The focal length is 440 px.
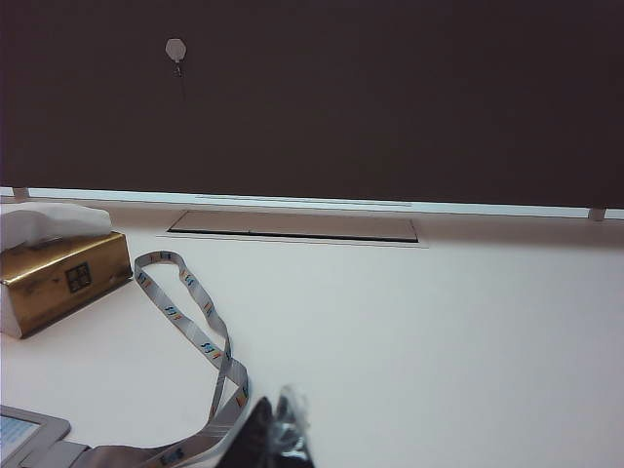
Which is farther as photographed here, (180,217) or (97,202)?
(97,202)

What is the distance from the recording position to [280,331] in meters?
0.427

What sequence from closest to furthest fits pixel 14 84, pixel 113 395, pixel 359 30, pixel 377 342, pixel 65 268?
pixel 113 395 < pixel 377 342 < pixel 65 268 < pixel 359 30 < pixel 14 84

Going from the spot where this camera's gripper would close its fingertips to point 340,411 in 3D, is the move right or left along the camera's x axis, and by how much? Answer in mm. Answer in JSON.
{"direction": "right", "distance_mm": 26}

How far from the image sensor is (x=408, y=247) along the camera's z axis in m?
0.622

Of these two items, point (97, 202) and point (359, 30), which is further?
point (97, 202)

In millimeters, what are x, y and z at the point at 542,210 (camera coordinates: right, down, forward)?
(374, -37, 741)

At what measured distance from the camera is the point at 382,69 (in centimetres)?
65.8

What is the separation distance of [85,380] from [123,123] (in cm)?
47.9

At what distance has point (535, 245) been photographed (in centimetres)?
63.2

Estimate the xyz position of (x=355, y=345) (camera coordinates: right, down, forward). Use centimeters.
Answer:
(3.5, 10.4, 40.9)

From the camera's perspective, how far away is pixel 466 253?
60.4 cm

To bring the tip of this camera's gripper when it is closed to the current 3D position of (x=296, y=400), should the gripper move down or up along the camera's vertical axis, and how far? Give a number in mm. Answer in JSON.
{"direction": "down", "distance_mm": 93}

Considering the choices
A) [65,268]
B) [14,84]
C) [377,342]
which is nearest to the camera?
[377,342]

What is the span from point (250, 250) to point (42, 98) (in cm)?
43.3

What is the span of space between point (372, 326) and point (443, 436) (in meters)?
0.140

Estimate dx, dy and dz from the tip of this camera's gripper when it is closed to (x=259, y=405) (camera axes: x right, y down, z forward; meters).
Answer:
(-0.035, 0.094, 0.243)

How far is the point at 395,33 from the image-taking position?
0.637 meters

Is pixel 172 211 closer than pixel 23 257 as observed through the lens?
No

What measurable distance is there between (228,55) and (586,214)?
62.6cm

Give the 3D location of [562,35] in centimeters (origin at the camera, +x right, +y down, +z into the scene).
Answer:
(34.3, -27.6, 62.4)

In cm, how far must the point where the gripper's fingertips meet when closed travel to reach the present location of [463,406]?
29.1

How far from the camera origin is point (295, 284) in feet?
1.698

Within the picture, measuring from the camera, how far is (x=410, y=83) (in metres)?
0.663

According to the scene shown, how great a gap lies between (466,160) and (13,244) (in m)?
0.614

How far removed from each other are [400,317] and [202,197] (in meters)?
0.450

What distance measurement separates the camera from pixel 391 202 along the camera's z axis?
0.744 m
